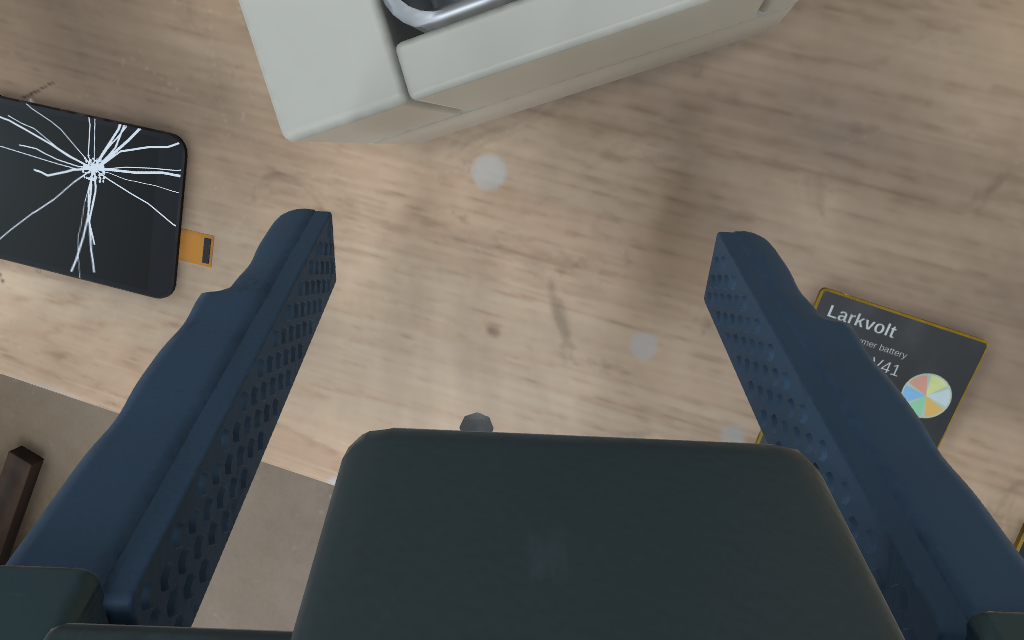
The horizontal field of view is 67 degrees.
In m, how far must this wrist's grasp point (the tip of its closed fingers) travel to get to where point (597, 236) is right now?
0.14

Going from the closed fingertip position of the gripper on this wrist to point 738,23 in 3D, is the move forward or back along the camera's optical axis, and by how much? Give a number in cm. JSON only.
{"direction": "forward", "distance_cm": 6.0}

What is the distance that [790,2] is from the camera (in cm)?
21.5

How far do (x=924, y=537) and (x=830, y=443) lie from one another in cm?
1.9

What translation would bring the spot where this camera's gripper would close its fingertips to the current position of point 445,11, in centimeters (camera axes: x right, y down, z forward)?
(-1.8, -6.1, 1.9)

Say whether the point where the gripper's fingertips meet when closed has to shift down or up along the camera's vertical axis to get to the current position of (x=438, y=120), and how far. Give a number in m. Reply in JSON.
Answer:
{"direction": "up", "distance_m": 0.051}

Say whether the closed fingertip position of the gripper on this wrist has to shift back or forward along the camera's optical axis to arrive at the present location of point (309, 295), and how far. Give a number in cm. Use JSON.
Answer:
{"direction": "back", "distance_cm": 2.5}

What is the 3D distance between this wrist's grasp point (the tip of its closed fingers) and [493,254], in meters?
0.14

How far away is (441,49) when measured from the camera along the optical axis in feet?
0.62

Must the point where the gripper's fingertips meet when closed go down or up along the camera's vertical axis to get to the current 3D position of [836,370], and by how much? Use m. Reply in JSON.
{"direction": "down", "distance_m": 0.021}

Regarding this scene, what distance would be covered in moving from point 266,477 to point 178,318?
39.88 inches

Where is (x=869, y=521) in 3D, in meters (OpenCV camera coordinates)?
(0.043, 0.024, 0.095)

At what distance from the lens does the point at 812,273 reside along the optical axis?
289 mm

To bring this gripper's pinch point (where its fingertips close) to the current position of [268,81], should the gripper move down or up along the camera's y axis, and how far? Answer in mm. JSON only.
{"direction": "up", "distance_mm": 48}

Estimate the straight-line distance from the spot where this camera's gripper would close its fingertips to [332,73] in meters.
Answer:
0.07

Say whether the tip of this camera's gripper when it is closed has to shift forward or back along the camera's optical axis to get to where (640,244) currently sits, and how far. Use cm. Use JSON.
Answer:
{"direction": "forward", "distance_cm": 13.0}

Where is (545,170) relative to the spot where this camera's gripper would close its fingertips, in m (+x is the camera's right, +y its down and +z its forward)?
(0.010, -0.044, 0.132)

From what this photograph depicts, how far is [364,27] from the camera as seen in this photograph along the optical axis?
0.19 meters

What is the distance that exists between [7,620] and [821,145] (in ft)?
0.91

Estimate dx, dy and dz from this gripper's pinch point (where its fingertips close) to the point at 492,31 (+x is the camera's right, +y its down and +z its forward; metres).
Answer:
(-0.007, -0.055, 0.018)
